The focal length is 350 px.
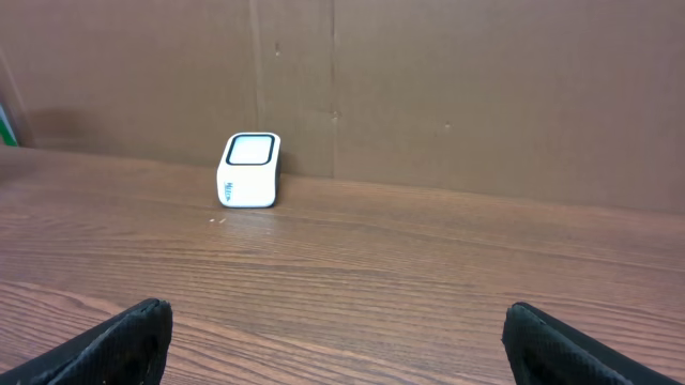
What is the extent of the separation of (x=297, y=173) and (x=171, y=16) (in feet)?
1.175

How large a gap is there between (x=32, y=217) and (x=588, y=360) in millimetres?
680

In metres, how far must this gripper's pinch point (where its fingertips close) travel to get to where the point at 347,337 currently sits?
0.247

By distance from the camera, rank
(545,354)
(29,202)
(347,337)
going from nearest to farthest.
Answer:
(545,354) < (347,337) < (29,202)

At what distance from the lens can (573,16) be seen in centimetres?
46.4

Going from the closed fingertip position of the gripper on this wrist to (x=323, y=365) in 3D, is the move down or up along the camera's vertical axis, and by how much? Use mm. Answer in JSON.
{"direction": "down", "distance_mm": 114}

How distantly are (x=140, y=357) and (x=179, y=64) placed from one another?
0.681 metres

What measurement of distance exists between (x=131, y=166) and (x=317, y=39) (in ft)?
1.531

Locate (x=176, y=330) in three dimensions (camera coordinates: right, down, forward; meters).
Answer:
(-0.154, 0.132, 0.325)

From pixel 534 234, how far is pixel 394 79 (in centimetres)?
31.3

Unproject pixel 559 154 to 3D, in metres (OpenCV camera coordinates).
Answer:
(0.346, -0.058, 0.541)

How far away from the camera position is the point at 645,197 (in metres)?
0.535

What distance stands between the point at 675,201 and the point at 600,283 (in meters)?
0.272

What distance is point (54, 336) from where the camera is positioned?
12.52 inches

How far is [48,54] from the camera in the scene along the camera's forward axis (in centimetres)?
72.2

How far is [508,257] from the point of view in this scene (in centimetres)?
43.7

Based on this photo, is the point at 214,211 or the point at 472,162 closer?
the point at 214,211

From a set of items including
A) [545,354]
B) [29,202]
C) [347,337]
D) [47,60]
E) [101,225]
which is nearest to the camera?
[545,354]

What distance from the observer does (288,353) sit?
30.4 cm

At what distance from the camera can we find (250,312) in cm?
34.7

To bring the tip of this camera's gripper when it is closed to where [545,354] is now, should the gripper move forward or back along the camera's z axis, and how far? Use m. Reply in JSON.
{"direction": "back", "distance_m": 0.019}

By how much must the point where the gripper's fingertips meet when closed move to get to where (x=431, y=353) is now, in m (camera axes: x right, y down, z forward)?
(0.082, 0.109, 0.210)

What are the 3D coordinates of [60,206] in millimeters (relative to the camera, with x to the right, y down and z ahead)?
(-446, 25, 549)

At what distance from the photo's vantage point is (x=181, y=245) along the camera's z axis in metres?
0.456

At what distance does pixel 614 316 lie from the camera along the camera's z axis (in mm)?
346

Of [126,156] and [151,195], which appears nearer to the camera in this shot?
[151,195]
